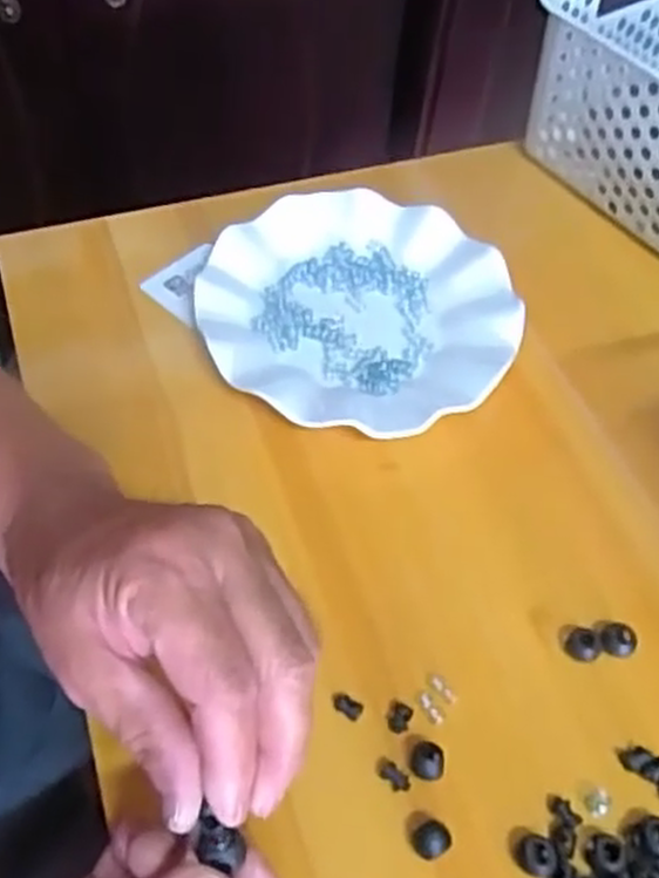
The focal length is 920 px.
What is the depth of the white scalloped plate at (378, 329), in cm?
54.6
